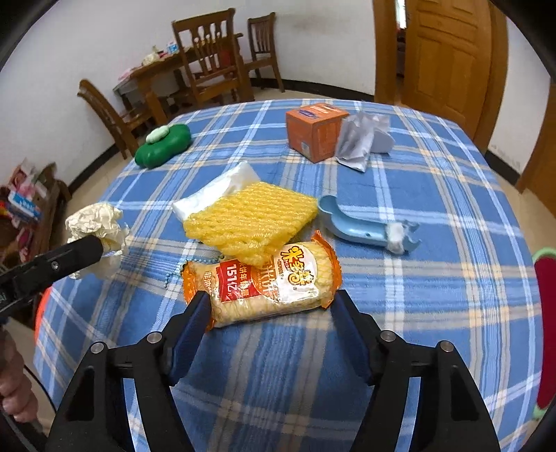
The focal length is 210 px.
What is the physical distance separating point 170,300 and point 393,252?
160 millimetres

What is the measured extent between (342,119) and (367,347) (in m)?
0.169

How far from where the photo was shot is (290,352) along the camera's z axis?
0.109 meters

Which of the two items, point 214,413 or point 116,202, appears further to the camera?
point 116,202

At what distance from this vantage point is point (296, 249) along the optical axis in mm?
122

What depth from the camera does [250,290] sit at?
0.113 meters

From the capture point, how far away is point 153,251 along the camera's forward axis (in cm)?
17.1

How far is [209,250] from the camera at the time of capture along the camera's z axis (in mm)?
161

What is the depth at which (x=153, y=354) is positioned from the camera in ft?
0.203

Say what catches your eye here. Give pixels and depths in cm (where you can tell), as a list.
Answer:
- blue plaid cloth [434, 278]: 11.5 cm
- clear plastic bag [215, 190]
- orange snack packet [264, 282]: 11.4 cm
- yellow foam net [252, 221]
- crumpled silver wrapper [358, 143]: 17.4 cm
- orange box [315, 130]: 17.2 cm

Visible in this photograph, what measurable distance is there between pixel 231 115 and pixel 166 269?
0.277 m

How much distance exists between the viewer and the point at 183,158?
255 mm

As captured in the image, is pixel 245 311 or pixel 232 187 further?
pixel 232 187

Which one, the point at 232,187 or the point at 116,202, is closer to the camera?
the point at 232,187

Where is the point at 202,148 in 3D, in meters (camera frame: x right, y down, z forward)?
(-0.096, -0.120, 0.260)

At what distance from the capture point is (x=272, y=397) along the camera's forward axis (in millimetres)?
95

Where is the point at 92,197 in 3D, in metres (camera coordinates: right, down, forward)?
(-1.665, -0.372, 1.438)

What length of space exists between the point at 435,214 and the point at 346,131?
0.342ft
